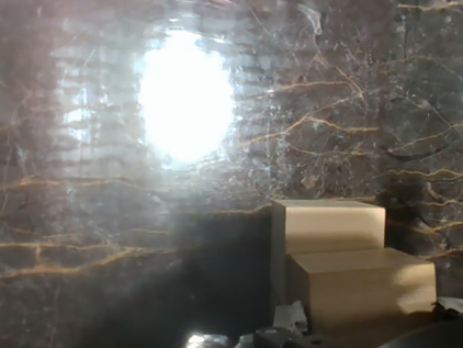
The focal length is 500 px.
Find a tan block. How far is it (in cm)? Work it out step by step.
Position in the image: (364, 290)
Edges: (303, 304), (436, 295)
Span in the image = √((436 − 303)² + (304 − 295)²) = 133 px
Actual span ≈ 5.0 cm
Depth = focal length × actual span / span in the image = 500 × 5.0 / 133 = 18.8 cm
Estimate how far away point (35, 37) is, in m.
0.256
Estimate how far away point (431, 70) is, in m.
0.294
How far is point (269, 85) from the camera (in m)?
0.278
